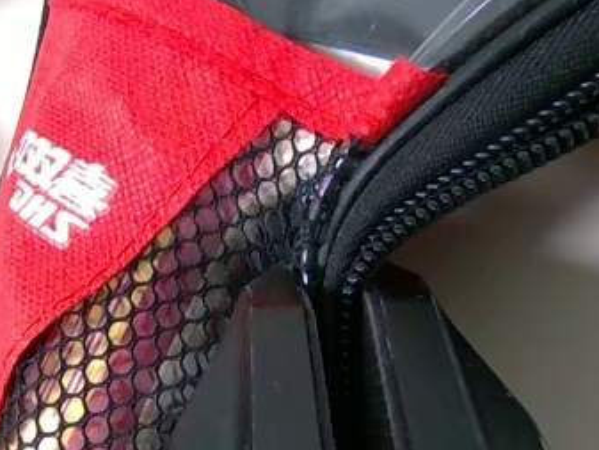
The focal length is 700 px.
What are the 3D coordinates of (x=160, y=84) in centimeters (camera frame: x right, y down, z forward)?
(-2.1, -2.2, 10.7)

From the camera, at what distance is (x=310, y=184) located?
0.092 metres

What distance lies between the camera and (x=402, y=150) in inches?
3.10

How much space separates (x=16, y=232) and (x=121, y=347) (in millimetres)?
34

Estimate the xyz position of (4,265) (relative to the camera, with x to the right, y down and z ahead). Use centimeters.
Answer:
(-5.2, 0.7, 12.0)

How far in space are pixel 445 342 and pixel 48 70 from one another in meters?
0.090

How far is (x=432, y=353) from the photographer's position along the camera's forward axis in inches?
2.79

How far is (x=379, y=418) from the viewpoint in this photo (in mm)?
68

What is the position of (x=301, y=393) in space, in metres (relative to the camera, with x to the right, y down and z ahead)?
(0.000, 0.016, 0.067)

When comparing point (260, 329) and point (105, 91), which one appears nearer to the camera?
point (260, 329)

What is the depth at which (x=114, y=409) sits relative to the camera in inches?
3.91

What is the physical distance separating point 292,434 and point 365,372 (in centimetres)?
1.4

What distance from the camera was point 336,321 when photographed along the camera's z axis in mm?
81

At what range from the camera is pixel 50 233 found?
0.373 feet

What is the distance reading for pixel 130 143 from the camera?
0.108 m

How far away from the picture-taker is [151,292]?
0.332ft

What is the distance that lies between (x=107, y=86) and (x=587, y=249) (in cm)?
7.6

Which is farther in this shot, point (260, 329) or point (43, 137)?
point (43, 137)

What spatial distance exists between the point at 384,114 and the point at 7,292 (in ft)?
0.240

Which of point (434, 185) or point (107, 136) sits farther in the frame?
point (107, 136)

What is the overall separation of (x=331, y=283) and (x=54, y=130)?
62 millimetres
